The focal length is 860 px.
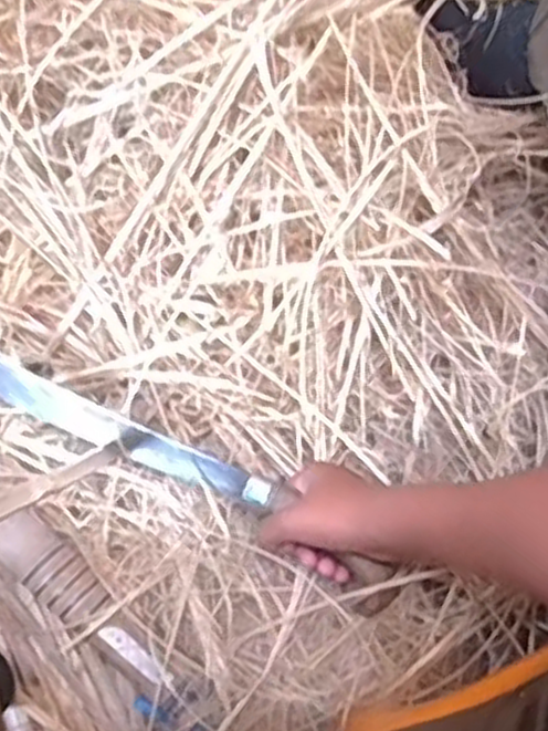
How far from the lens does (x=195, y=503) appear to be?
2.368ft

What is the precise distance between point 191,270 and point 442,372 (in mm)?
232

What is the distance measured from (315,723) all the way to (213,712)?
0.083 meters

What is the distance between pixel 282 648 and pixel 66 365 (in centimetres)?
31.7

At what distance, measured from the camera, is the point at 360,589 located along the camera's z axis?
655 millimetres

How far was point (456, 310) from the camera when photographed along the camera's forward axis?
67.4 cm

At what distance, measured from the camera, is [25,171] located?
785mm

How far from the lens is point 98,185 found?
0.785m

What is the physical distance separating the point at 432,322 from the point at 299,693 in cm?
31.0

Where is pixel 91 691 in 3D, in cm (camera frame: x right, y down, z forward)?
(-14.9, 26.7, 71.0)

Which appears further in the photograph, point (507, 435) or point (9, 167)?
point (9, 167)

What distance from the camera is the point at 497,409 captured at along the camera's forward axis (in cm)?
67.2

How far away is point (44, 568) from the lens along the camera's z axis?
72.7cm

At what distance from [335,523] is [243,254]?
0.263 m

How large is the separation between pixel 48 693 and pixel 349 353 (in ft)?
1.233

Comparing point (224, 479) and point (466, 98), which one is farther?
point (466, 98)

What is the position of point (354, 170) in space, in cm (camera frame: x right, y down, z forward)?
(6.2, -15.0, 66.8)

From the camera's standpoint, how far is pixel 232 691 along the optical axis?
2.277 feet

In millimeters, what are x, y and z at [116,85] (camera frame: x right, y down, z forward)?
(-135, -240, 758)

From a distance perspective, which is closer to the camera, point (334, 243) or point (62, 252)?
point (334, 243)

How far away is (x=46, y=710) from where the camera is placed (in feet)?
2.332
